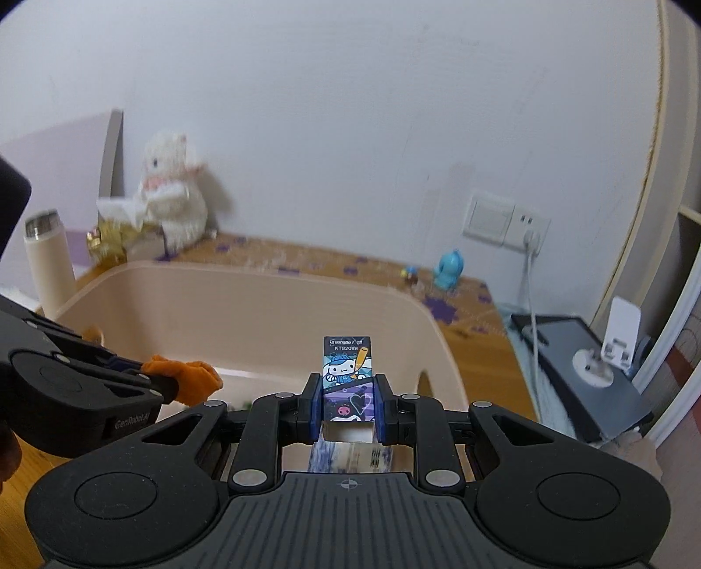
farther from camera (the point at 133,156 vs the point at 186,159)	point at 133,156
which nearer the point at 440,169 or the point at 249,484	point at 249,484
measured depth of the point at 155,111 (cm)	52.0
